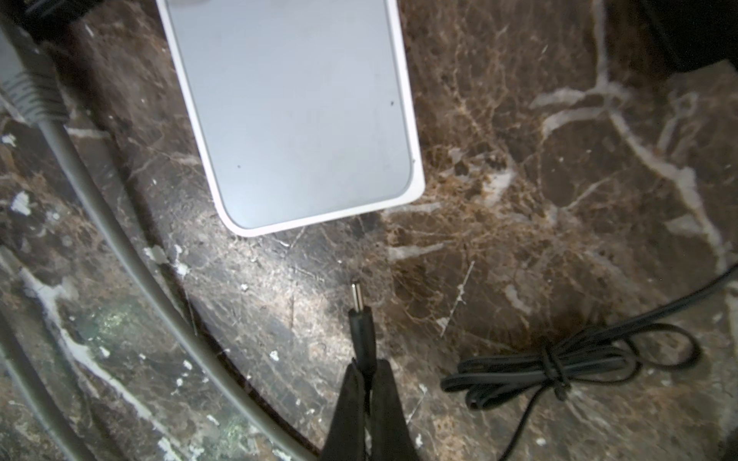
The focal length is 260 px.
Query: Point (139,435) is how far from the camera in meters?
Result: 0.133 metres
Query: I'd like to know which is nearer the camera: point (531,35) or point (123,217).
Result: Point (531,35)
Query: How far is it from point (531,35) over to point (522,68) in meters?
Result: 0.010 metres
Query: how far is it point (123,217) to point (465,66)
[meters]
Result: 0.153 metres
